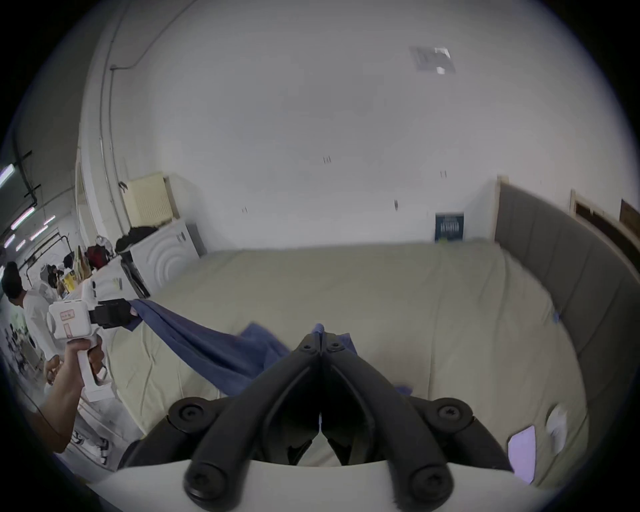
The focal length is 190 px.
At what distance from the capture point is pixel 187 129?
1.10 metres

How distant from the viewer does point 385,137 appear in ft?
2.54

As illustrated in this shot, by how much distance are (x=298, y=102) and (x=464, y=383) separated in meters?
1.33

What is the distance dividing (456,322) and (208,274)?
1282 mm

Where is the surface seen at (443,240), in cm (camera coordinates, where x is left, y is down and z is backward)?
(-67.5, -8.9, -89.6)

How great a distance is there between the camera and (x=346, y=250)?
1.02 meters

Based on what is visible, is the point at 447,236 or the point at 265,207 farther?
the point at 265,207

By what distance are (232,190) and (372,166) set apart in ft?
3.24

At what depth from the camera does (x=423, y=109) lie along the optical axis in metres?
0.63

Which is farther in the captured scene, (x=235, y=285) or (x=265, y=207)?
(x=265, y=207)

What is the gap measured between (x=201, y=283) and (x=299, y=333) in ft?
2.57

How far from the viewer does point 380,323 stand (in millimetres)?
524

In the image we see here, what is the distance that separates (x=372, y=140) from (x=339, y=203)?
388 millimetres

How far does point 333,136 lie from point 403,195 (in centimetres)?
47.7

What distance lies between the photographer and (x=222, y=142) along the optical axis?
1072 millimetres

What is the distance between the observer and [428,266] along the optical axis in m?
0.72

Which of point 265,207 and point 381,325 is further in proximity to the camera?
point 265,207

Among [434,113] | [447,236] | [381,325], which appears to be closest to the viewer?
[381,325]

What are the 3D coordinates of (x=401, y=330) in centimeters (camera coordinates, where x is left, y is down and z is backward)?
(-23.1, 21.1, -48.0)

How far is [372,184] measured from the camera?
0.91 m

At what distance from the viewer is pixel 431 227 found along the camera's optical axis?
2.944ft

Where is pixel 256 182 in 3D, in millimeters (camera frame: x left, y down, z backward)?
(422, -487, -1149)

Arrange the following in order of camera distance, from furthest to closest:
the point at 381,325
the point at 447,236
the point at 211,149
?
the point at 211,149, the point at 447,236, the point at 381,325
